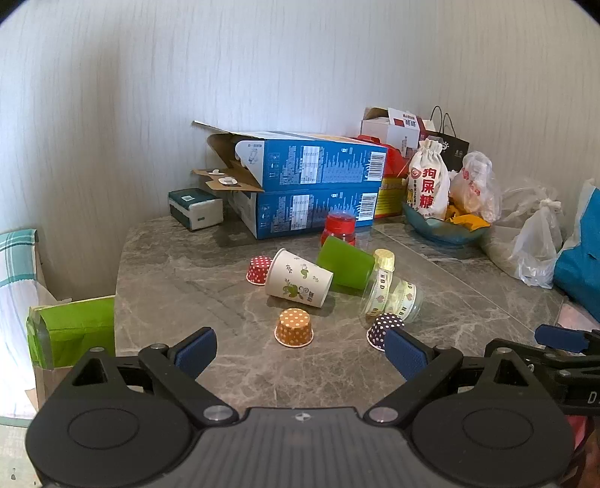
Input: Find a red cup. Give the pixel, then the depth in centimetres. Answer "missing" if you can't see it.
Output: (x=339, y=227), 52.3 centimeters
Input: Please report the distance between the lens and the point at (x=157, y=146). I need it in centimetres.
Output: That's 59.1 centimeters.
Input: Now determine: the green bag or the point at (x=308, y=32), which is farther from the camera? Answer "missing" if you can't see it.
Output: Looks like the point at (x=308, y=32).
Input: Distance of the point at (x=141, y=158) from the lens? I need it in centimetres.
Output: 58.4 centimeters, roughly.
